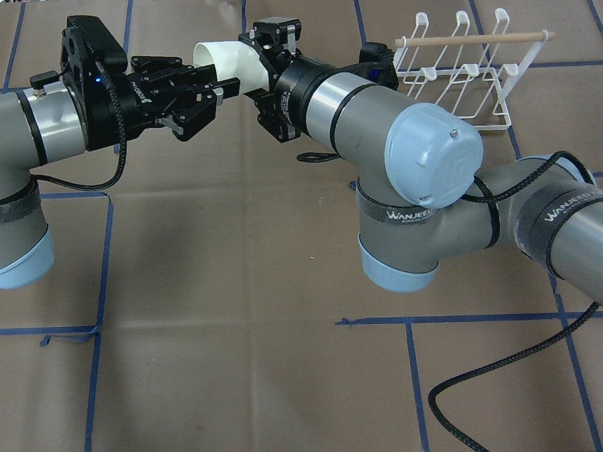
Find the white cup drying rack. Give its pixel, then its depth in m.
(497, 91), 0.927 m
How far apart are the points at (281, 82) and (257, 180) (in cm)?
38.6
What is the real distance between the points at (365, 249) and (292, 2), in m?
0.73
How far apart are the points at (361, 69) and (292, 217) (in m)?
0.40
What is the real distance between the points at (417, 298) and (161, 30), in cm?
72.4
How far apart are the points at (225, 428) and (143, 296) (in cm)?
23.9
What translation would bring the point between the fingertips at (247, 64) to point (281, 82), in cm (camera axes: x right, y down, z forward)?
3.4, 5.1, -12.3
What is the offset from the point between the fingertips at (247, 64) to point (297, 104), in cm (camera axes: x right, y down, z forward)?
4.7, 7.8, -14.6
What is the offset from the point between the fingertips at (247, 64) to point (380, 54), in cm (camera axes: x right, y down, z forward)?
14.0, 1.9, -11.2
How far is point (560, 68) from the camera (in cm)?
94.9
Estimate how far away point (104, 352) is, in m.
0.78
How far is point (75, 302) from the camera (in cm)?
81.8
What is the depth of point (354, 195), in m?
0.87
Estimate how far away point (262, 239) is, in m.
0.84
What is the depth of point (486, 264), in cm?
80.4
